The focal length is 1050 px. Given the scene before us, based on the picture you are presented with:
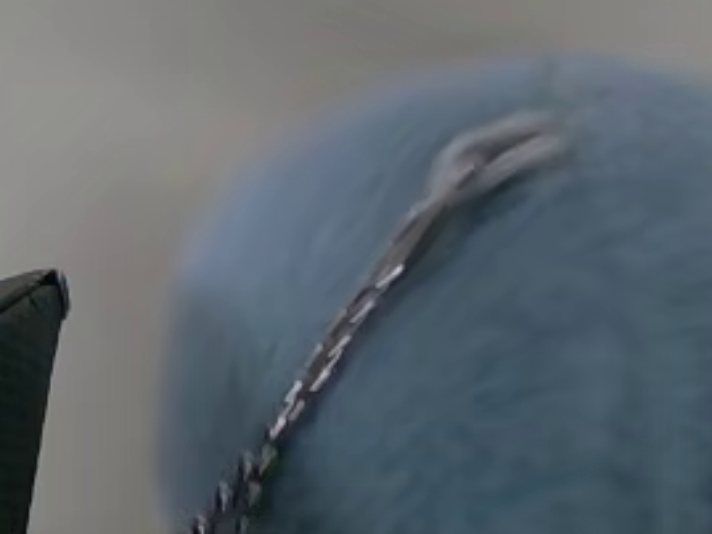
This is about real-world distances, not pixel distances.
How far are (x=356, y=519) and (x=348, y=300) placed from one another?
0.019 metres

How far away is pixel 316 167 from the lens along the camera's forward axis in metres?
0.100

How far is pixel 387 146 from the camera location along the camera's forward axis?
3.80 inches

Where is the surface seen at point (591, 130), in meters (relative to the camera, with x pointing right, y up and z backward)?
(0.021, 0.012, -0.094)

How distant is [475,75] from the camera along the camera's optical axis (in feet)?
0.327

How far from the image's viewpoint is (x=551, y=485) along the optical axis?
86mm

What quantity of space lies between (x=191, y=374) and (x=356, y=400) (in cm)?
1.9

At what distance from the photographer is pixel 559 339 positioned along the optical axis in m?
0.089

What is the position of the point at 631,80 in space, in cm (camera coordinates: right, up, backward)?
(2.6, 1.8, -10.1)

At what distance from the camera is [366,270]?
3.64 inches

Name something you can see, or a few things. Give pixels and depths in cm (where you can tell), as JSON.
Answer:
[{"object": "thin metal chain", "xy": [329, 368]}, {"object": "blue fluffy pompom", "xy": [543, 421], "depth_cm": 8.7}]

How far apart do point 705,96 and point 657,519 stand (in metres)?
0.042

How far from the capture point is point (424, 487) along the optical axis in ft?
0.285

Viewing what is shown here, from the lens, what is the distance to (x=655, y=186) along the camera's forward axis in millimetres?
94
